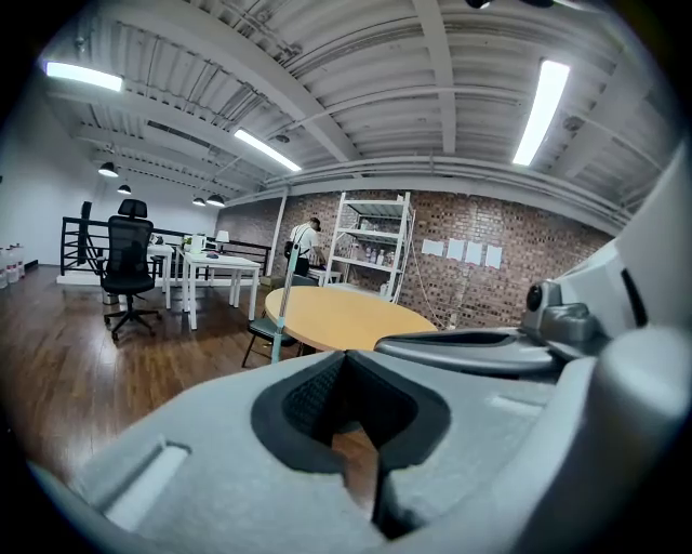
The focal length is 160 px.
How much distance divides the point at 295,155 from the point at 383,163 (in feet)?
6.286

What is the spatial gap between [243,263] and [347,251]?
71.19 inches

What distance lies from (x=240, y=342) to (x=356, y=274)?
207.5 centimetres

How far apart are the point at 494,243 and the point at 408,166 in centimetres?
172.5

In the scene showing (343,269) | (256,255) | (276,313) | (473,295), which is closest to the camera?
(276,313)

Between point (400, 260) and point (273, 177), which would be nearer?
point (400, 260)

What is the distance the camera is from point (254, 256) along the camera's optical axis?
4.251 meters

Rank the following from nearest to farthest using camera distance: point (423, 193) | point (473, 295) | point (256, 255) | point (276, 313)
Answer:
point (276, 313)
point (473, 295)
point (423, 193)
point (256, 255)

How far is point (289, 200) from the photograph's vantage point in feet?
12.788

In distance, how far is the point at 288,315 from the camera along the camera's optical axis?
67.1cm

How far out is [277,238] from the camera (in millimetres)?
3946

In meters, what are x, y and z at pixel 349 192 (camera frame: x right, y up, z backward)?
(0.082, 1.652, -3.053)

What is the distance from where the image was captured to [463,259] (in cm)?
208.2

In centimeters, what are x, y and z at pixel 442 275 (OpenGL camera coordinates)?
(144.9, -1.2, -222.5)

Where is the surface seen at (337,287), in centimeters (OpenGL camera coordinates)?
(-11.7, -19.1, -243.1)

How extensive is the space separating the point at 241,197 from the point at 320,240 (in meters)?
3.801

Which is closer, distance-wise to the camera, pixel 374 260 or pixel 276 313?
pixel 276 313

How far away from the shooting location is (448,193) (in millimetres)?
2173

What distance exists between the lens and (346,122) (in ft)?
6.305

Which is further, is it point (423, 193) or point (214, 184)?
point (214, 184)

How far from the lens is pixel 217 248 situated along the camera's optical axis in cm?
244.7

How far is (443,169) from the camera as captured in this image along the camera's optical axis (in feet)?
6.321

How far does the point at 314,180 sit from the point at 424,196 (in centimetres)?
253.8
